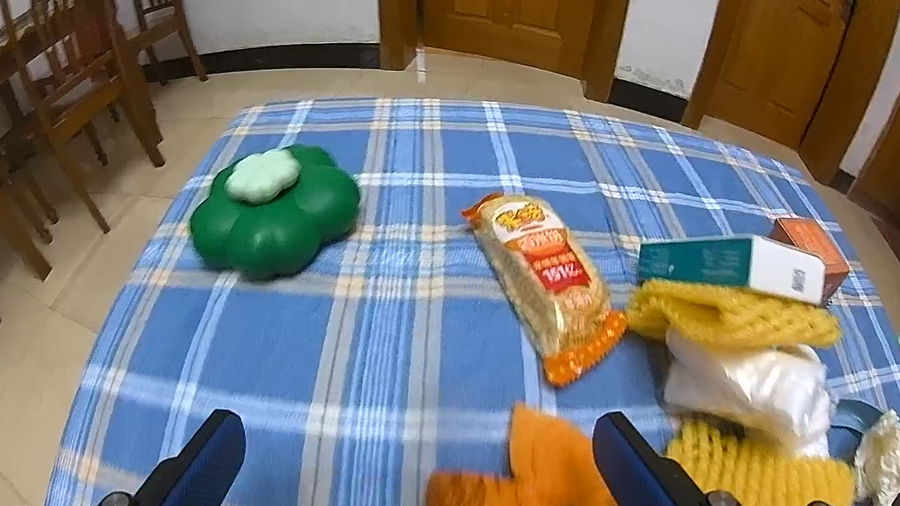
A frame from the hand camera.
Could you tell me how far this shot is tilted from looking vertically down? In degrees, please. 43
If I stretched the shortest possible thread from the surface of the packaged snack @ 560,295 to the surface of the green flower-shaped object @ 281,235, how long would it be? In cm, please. 5.5
